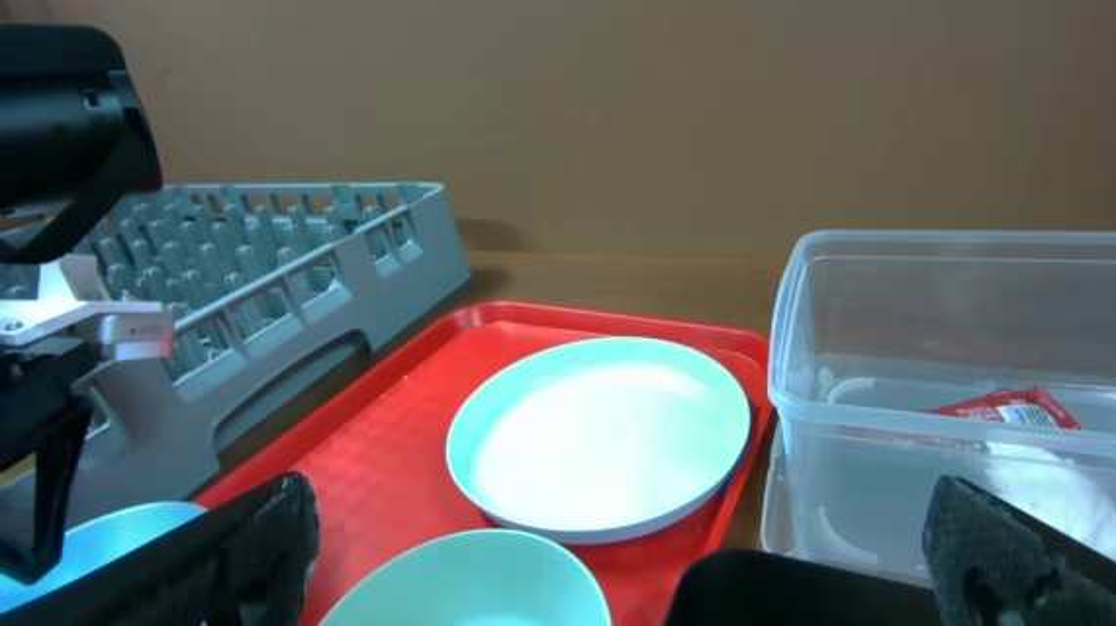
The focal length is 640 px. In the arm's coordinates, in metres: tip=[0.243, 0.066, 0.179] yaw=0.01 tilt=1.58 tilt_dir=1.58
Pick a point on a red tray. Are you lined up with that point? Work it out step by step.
Red tray: pixel (363, 447)
Spot straight below the gripper: below the picture
Offset right in the picture ≈ -0.194 m
Offset up in the picture ≈ 0.263 m
Picture right, in the arm's axes = (cos(yaw), sin(yaw)) = (cos(0.01), sin(0.01)) = (1.000, 0.010)
Picture up, in the arm's axes = (-sin(yaw), cos(yaw)) = (-0.010, 1.000)
Move = offset right * picture right + offset up * picture up = -0.194 * (1.000, 0.010) + 0.263 * (-0.010, 1.000) = (-0.197, 0.261) m
Goal = tip + move = (0.243, 0.066) + (-0.197, 0.261) = (0.046, 0.327) m
Distance to move = sqrt((-0.197)^2 + 0.261^2) = 0.327 m
Lined up (within 0.02 m)? 0.327 >= 0.02, so no
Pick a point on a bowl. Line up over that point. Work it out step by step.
Bowl: pixel (494, 576)
Spot straight below the gripper: below the picture
Offset right in the picture ≈ -0.074 m
Offset up in the picture ≈ 0.125 m
Picture right, in the arm's axes = (cos(yaw), sin(yaw)) = (cos(0.01), sin(0.01)) = (1.000, 0.010)
Picture up, in the arm's axes = (-sin(yaw), cos(yaw)) = (-0.010, 1.000)
Move = offset right * picture right + offset up * picture up = -0.074 * (1.000, 0.010) + 0.125 * (-0.010, 1.000) = (-0.075, 0.124) m
Goal = tip + move = (0.243, 0.066) + (-0.075, 0.124) = (0.168, 0.190) m
Distance to move = sqrt((-0.075)^2 + 0.124^2) = 0.145 m
Lined up already (within 0.02 m)? 0.145 >= 0.02, so no
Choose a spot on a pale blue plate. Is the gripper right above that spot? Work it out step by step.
Pale blue plate: pixel (120, 531)
Spot straight below the gripper: below the picture
Offset right in the picture ≈ -0.272 m
Offset up in the picture ≈ 0.163 m
Picture right, in the arm's axes = (cos(yaw), sin(yaw)) = (cos(0.01), sin(0.01)) = (1.000, 0.010)
Picture up, in the arm's axes = (-sin(yaw), cos(yaw)) = (-0.010, 1.000)
Move = offset right * picture right + offset up * picture up = -0.272 * (1.000, 0.010) + 0.163 * (-0.010, 1.000) = (-0.274, 0.160) m
Goal = tip + move = (0.243, 0.066) + (-0.274, 0.160) = (-0.031, 0.226) m
Distance to move = sqrt((-0.274)^2 + 0.160^2) = 0.317 m
Lined up (within 0.02 m)? 0.317 >= 0.02, so no
